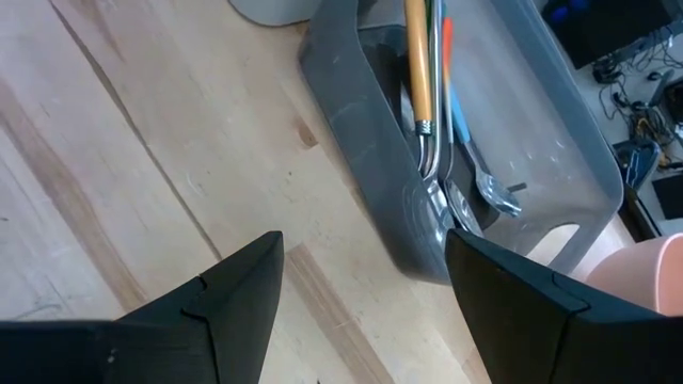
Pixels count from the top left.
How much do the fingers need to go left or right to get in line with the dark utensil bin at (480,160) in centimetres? Right by 10.1 centimetres
